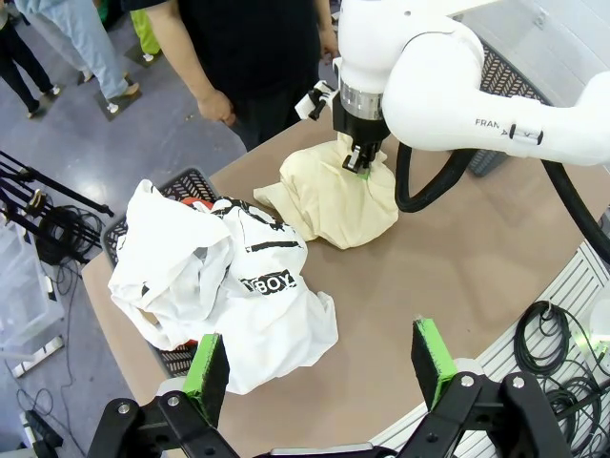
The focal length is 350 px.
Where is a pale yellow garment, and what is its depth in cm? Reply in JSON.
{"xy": [322, 199], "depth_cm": 60.0}
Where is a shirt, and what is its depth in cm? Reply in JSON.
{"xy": [254, 47], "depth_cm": 71.0}
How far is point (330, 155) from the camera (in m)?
0.616
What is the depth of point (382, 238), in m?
0.626
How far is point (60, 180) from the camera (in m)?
1.815
